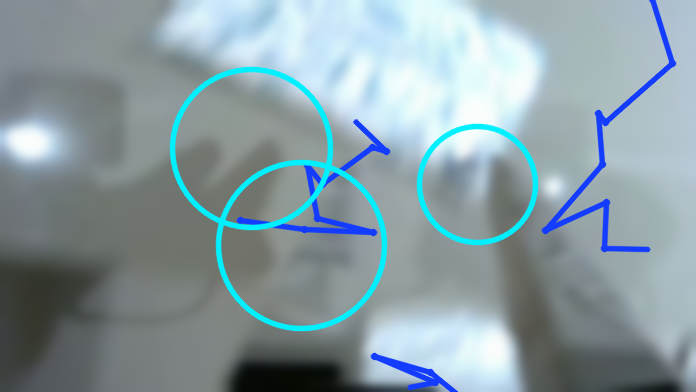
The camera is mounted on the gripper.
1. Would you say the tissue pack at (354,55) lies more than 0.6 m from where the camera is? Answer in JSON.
{"value": false}
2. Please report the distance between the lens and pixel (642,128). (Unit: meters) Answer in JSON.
{"value_m": 0.428}
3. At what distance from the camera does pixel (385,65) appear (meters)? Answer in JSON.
{"value_m": 0.370}
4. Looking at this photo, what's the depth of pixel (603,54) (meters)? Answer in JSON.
{"value_m": 0.412}
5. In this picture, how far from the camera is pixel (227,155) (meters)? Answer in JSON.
{"value_m": 0.363}
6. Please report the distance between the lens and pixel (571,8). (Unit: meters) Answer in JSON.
{"value_m": 0.401}
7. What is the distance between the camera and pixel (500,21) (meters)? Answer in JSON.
{"value_m": 0.390}
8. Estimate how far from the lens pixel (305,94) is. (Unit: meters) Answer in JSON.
{"value_m": 0.368}
